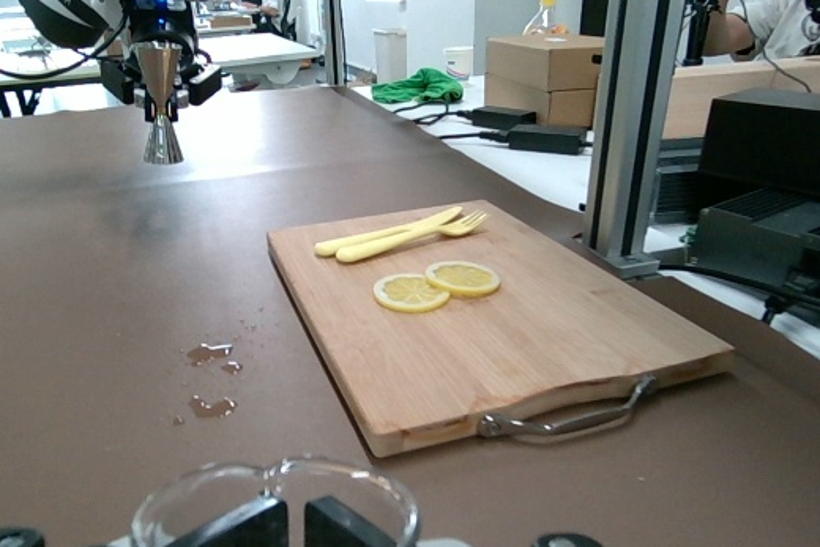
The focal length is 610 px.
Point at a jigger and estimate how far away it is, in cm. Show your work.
Pixel: (156, 57)
Opposite edges: (157, 41), (159, 163)
Size in pixels = sqrt((159 - 157)**2 + (163 - 41)**2) = 122 px
Actual size ~ 14.0 cm
Distance = focal length * actual size / size in pixels = 610 * 14.0 / 122 = 70.0 cm
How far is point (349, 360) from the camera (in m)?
0.383
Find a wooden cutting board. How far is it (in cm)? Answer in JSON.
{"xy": [566, 336], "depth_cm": 39.6}
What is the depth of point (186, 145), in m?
1.054
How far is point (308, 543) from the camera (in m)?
0.144
